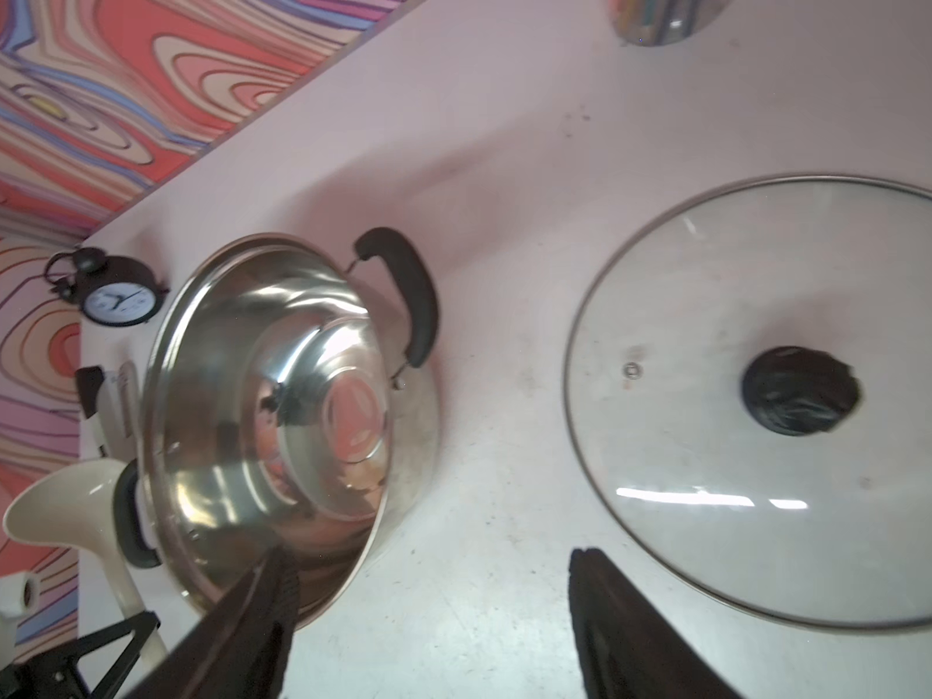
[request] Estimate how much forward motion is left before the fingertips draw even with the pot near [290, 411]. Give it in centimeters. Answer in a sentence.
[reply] Moving straight along its axis, the tool tip reaches the level of the pot near [290, 411] after 28.3 cm.
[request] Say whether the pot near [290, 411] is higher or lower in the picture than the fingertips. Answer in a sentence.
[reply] In the picture, the pot near [290, 411] appears higher than the fingertips.
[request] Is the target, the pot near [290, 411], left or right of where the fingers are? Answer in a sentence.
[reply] To center on the pot near [290, 411], the arm must translate left.
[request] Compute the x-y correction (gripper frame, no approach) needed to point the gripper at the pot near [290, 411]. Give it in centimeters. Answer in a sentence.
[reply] The in-plane displacement from the gripper axis to the pot near [290, 411] amounts to 16.8 cm left and 15.5 cm down.
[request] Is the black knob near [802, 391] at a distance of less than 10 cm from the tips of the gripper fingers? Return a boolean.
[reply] false
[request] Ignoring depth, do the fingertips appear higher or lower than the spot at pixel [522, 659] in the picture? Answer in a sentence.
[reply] In the picture, the fingertips appear higher than the spot at pixel [522, 659].
